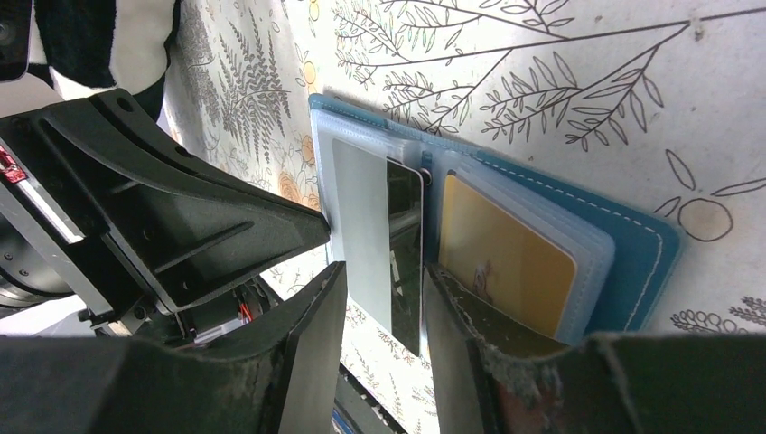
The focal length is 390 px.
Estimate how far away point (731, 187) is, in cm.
7.5
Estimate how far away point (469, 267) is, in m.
0.127
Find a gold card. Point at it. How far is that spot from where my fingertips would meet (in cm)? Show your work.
Where the fingertips would meet: at (384, 269), depth ~ 14.9 cm
Gold card: at (499, 257), depth ~ 11.6 cm
Ahead = object depth - fingertip depth = 11.6 - 14.9 = -3.3 cm
Right of the fingertips ~ 3.4 cm
Down from the fingertips ~ -0.8 cm
Distance = sqrt(ahead**2 + right**2 + down**2) = sqrt((-3.3)**2 + 3.4**2 + (-0.8)**2) = 4.8 cm
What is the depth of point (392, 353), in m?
0.212
